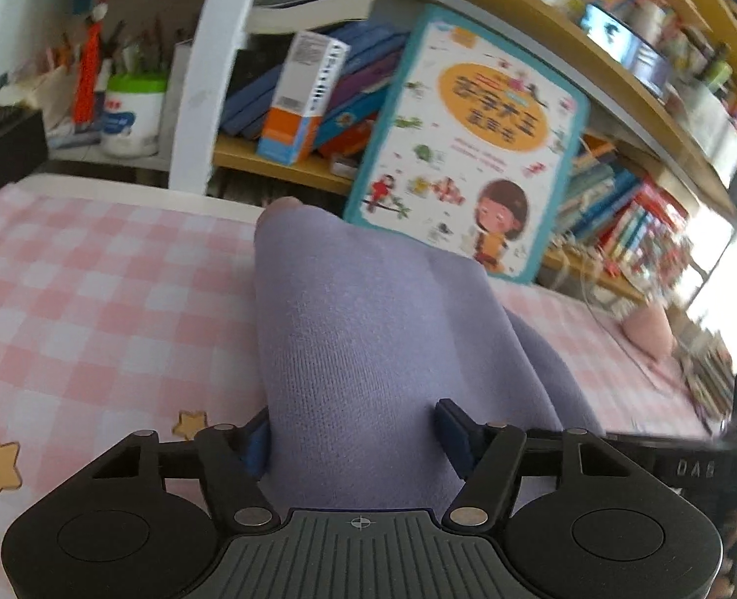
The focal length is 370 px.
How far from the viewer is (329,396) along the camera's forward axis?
12.7 cm

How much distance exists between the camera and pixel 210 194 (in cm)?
36.4

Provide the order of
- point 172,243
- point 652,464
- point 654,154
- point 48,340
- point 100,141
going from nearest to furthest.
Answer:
point 652,464 → point 48,340 → point 172,243 → point 100,141 → point 654,154

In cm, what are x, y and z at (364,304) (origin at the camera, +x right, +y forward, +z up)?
(-0.2, 16.8, -0.2)

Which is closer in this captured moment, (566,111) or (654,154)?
(566,111)

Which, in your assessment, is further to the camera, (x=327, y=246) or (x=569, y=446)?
(x=327, y=246)

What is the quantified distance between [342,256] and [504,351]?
4.05 inches

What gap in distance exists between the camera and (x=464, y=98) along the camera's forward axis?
1.149ft

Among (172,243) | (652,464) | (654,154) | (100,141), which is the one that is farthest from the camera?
(654,154)

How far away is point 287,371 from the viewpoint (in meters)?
0.13

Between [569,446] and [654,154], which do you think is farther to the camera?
[654,154]

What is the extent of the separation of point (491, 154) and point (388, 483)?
0.37 metres

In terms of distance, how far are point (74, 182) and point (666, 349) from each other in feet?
2.69

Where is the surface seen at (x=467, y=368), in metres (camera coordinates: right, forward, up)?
(0.052, 0.183, -0.035)

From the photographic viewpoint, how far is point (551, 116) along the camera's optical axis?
1.212 ft

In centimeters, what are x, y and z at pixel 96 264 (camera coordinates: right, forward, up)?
(-19.5, 21.1, 2.8)

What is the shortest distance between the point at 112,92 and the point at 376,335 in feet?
1.38

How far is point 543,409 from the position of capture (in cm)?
16.5

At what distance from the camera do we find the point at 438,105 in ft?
1.15

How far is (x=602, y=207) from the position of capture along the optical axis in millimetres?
519

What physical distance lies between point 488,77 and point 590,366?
341 millimetres

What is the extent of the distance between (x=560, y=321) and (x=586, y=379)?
0.10 meters

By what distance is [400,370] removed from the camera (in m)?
0.15
